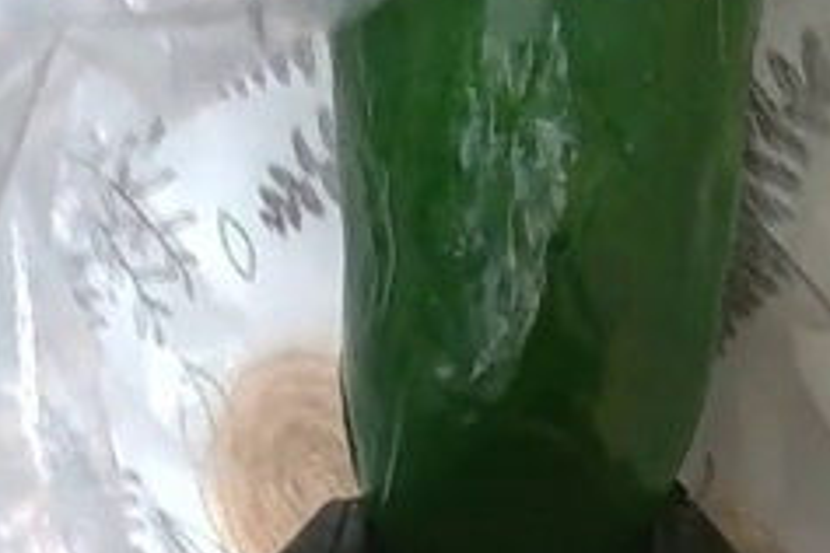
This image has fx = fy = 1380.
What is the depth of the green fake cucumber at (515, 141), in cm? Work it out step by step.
True span: about 3.8 cm
Opposite edges: (341, 123), (745, 166)
Apparent span = sqrt((745 - 341)^2 + (166 - 123)^2) = 406 px
Depth = focal length * true span / apparent span = 1380 * 3.8 / 406 = 12.9 cm
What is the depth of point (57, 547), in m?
0.219
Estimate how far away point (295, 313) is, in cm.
18.5
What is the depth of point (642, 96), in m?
0.119
